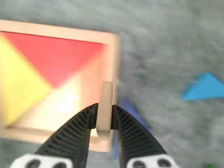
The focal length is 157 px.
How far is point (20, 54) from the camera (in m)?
0.154
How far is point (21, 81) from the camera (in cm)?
15.9
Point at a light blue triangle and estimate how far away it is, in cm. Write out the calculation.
Location: (204, 88)
Opposite edges: (200, 74), (202, 99)
Apparent size = √((202 - 200)² + (99 - 74)²) = 25 px
Real size ≈ 2.5 cm
Distance from the camera = focal length · real size / apparent size = 157 · 2.5 / 25 = 15.7 cm
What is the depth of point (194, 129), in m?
0.168
